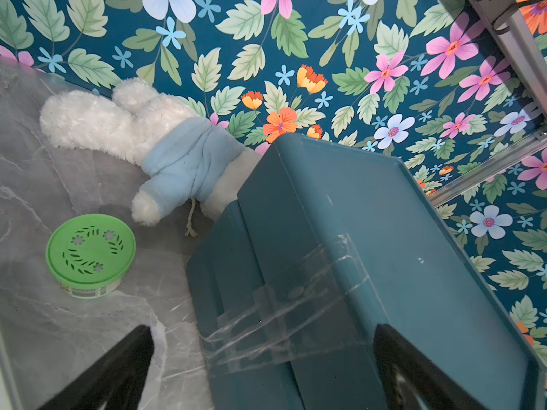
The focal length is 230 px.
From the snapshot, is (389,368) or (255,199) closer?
(389,368)

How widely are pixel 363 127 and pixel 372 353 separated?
503mm

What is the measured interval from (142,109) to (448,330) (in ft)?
1.201

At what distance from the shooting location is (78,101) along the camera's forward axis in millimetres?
265

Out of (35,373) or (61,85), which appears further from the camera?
(61,85)

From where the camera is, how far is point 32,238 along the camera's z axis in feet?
0.747

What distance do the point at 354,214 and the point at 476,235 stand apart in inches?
29.92

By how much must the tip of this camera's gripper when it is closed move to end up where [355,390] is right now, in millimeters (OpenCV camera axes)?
(43, 34, 17)

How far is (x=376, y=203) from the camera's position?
174 millimetres

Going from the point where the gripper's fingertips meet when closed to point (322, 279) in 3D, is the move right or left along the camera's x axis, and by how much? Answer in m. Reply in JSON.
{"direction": "right", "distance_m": 0.029}

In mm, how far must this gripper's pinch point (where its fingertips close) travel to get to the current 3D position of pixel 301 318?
49

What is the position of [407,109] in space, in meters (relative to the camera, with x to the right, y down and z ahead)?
(0.288, -0.193, 0.501)

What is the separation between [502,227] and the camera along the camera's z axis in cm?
63.3

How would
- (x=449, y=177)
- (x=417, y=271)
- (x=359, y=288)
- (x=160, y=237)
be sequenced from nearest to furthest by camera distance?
(x=359, y=288), (x=417, y=271), (x=160, y=237), (x=449, y=177)

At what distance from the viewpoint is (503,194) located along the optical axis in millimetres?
643

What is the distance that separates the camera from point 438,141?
58.7 cm

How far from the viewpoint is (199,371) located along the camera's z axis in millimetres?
248

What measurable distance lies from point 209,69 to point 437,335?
0.432 metres

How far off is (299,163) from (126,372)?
0.121 metres

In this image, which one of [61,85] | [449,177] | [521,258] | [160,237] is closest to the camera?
[160,237]

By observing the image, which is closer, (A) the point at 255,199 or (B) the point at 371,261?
(B) the point at 371,261

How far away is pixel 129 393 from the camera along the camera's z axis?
6.4 cm

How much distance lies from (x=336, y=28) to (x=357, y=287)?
0.398m

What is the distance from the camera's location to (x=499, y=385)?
149mm

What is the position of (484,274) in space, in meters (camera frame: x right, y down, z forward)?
(0.586, 0.182, 0.646)

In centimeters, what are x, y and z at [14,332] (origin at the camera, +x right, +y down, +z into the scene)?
(-22.3, 10.4, 18.9)

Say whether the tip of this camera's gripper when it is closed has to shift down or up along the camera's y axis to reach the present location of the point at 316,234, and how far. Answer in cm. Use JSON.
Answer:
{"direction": "up", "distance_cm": 3.6}
